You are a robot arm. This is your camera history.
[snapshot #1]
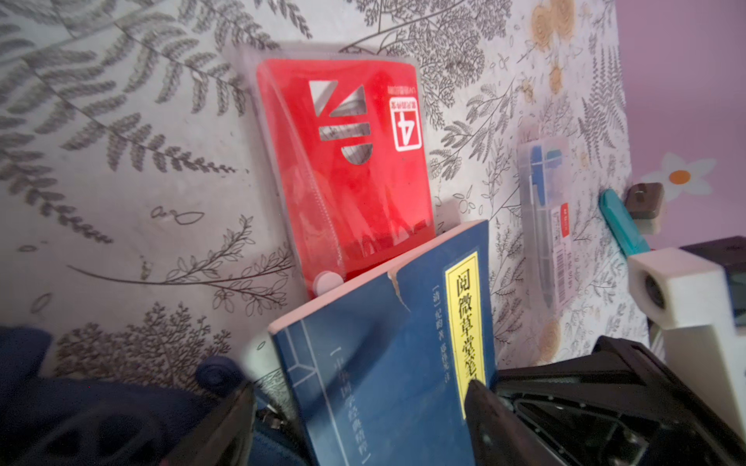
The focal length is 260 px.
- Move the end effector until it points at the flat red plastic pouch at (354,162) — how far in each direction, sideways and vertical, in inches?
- left by 0.1 inches, up by 2.6 inches
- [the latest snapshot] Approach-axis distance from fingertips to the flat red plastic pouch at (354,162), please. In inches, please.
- 2.4 inches
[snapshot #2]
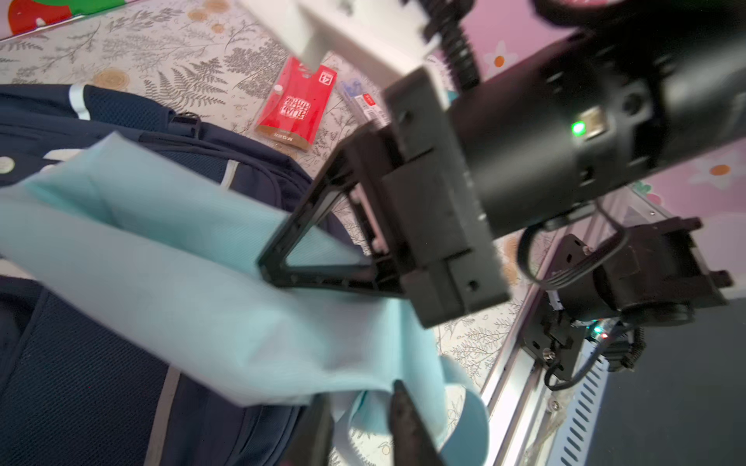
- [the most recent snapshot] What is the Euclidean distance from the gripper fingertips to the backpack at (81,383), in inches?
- 10.0 inches
